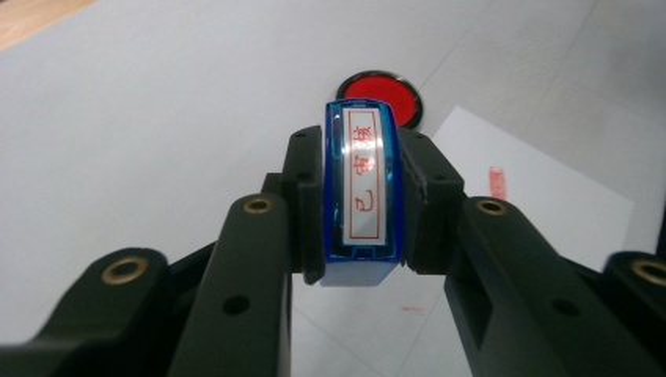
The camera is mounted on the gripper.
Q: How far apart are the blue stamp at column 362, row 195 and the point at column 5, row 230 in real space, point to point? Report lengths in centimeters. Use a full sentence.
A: Going straight from the blue stamp at column 362, row 195 to the point at column 5, row 230 covers 24.2 cm.
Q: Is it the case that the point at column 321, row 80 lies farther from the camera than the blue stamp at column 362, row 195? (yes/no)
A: yes
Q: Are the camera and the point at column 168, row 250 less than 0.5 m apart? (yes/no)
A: yes
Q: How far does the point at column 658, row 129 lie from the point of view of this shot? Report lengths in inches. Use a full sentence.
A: Along the camera's viewing axis, the point at column 658, row 129 is 11.3 in out.
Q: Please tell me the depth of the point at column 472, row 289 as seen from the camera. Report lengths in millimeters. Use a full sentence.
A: The estimated depth of the point at column 472, row 289 from the camera is 80 mm.
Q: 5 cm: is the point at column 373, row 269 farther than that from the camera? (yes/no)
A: yes
